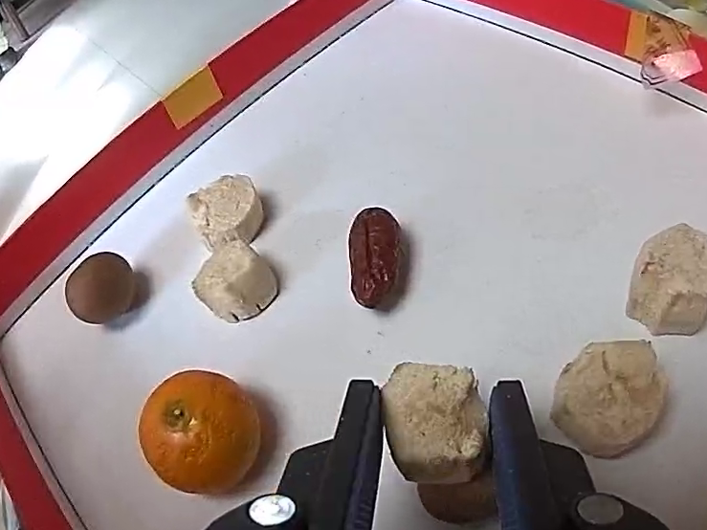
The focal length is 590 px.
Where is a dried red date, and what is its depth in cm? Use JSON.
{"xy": [373, 234], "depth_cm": 17.0}
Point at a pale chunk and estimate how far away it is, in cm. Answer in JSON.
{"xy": [676, 274], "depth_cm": 14.6}
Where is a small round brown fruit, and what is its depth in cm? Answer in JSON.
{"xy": [102, 286], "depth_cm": 17.3}
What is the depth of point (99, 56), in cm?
213.4
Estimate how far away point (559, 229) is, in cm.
18.3
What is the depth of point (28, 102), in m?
2.072
